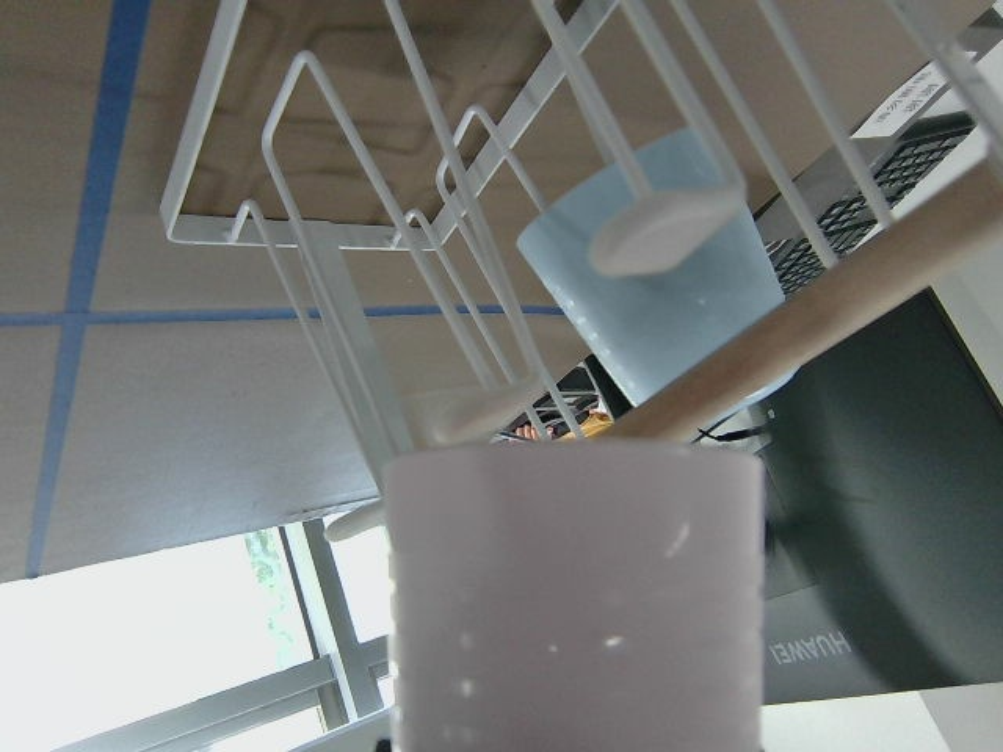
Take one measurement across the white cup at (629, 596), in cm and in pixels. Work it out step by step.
True span ≈ 5.4 cm
Edges: (394, 596), (760, 596)
Apparent span = 760 - 394 = 366 px
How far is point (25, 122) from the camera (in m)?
0.235
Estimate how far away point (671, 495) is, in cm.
9.5
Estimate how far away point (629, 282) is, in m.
0.223
